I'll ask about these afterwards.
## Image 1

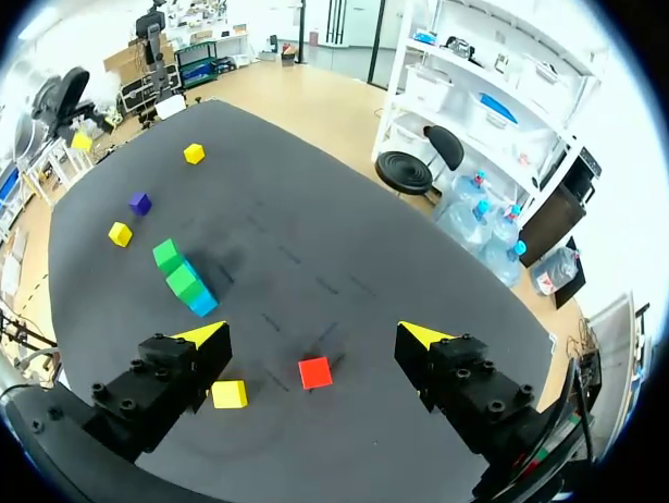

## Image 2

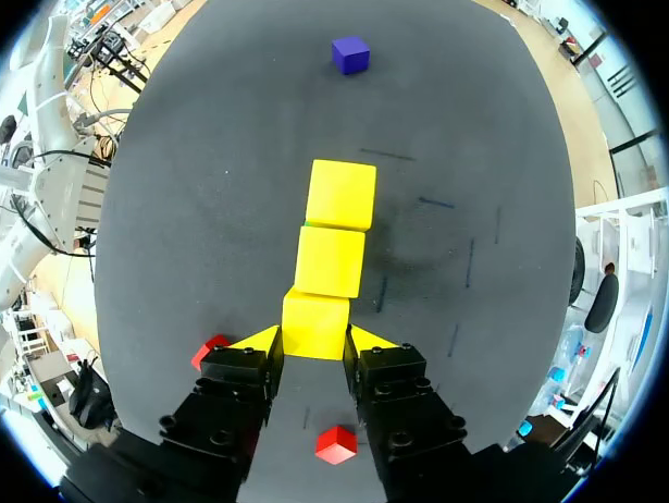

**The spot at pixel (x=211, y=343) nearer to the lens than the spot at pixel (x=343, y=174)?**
No

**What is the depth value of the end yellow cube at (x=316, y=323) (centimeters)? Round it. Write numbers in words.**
Ten centimetres

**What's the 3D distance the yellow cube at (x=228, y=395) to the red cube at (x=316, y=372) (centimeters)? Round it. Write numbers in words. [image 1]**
Ten centimetres

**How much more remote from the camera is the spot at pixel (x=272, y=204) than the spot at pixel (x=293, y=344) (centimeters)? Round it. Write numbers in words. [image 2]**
Nine centimetres

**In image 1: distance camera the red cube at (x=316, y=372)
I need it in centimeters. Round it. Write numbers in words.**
Twenty-one centimetres

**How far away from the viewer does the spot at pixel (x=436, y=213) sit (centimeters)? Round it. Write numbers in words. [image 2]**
Nineteen centimetres

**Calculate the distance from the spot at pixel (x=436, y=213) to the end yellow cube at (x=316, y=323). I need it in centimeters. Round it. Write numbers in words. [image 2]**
Fifteen centimetres

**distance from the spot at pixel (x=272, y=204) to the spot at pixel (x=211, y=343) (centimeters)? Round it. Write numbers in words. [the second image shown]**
Fourteen centimetres

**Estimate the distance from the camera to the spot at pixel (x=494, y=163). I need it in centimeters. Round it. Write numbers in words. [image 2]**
Nineteen centimetres

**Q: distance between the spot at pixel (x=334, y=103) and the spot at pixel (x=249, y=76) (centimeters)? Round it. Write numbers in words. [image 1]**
One hundred sixty-eight centimetres

